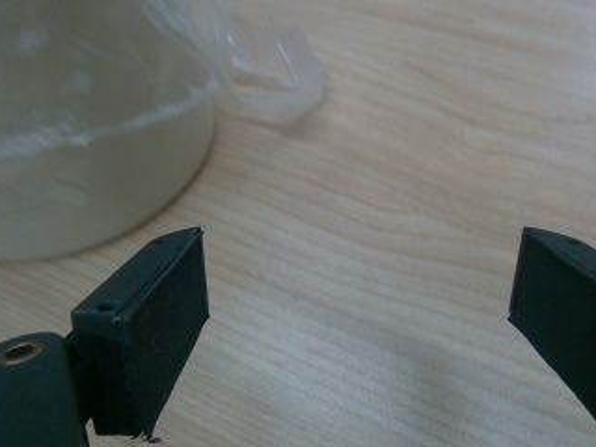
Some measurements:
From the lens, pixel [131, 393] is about 0.067 m away.
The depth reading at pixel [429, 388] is 0.129 m.
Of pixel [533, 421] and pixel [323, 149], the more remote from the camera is pixel [323, 149].
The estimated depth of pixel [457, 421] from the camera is 0.123 m.
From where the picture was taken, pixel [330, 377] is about 0.133 m away.
